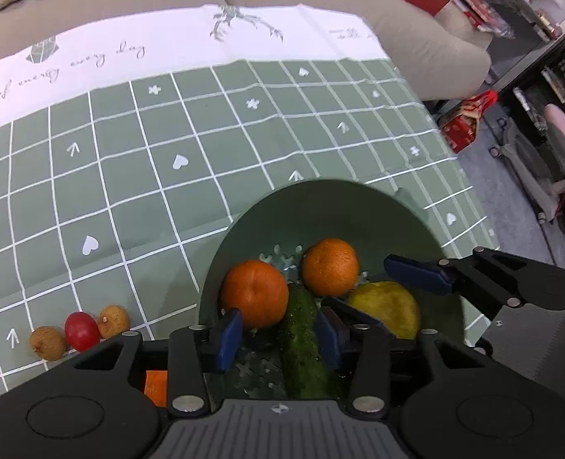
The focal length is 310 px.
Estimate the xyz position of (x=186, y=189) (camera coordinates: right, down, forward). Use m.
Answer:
(-0.081, -0.034, 0.250)

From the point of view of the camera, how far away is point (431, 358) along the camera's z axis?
0.074 metres

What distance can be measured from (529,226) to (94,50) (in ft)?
5.661

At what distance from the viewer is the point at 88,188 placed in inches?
8.68

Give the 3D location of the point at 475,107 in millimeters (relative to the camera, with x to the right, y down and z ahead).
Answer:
(764, -491, 972)

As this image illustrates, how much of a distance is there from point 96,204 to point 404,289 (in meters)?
0.256

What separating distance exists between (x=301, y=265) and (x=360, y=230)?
56 millimetres

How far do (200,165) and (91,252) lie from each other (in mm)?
121

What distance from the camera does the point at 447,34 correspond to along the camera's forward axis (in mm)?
707

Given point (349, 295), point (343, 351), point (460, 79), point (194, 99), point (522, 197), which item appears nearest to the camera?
point (343, 351)

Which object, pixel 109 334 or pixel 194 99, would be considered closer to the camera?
pixel 109 334

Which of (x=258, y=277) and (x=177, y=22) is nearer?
(x=258, y=277)

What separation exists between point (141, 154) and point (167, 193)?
0.047 meters

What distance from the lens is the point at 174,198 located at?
24.3 cm

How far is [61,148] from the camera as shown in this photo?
22.4 cm

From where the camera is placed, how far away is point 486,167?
3.844 feet

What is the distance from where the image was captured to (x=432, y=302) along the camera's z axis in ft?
0.726

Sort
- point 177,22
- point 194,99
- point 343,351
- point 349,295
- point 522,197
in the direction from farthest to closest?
point 522,197, point 177,22, point 194,99, point 349,295, point 343,351

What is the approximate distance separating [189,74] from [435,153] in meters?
0.333

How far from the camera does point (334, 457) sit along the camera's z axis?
0.143 ft

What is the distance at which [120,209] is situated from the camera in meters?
0.225

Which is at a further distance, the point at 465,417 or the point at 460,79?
the point at 460,79

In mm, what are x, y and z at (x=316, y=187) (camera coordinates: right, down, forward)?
(23, -28, 201)
